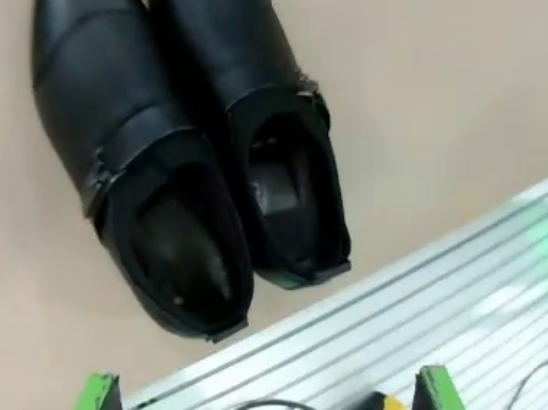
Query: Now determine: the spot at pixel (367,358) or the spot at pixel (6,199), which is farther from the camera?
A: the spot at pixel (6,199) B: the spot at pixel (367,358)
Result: B
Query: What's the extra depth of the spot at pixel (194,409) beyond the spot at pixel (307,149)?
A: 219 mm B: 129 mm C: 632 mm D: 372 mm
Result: A
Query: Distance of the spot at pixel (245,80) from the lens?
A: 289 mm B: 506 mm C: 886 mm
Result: A
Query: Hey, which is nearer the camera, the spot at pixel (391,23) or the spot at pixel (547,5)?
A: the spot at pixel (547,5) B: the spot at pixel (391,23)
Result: B
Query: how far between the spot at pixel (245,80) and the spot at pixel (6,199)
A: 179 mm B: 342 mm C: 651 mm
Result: A
